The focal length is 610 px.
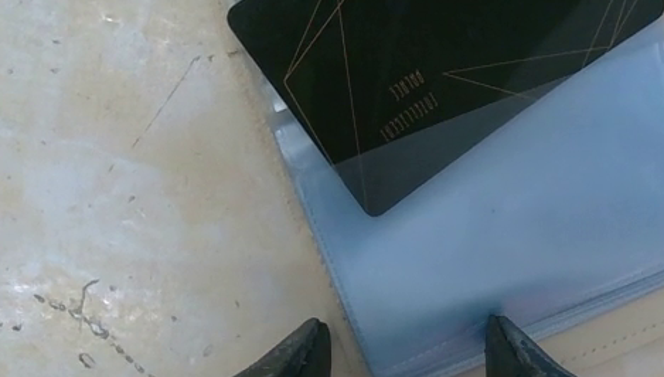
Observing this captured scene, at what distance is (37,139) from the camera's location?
142mm

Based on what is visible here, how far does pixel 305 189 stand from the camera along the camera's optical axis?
5.64 inches

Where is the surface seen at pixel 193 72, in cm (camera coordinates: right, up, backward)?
(-2.9, 2.5, -14.2)

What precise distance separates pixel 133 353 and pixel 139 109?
0.06 metres

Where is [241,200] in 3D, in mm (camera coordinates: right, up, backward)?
(-20, -3, -146)

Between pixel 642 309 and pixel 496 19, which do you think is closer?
pixel 496 19

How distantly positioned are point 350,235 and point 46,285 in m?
0.07

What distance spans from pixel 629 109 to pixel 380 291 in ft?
0.25

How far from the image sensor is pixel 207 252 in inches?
5.78

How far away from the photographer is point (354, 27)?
0.433 ft

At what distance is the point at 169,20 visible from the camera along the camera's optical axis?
141mm

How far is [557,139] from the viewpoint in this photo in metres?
0.14

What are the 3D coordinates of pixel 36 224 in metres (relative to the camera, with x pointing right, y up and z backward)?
(-0.064, -0.008, -0.144)

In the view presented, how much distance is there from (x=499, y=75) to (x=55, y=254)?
107 millimetres

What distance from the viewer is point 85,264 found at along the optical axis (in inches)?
5.72

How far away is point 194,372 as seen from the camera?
5.89 inches

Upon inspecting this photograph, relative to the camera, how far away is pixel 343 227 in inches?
5.63

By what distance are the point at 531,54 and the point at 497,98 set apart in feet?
0.04
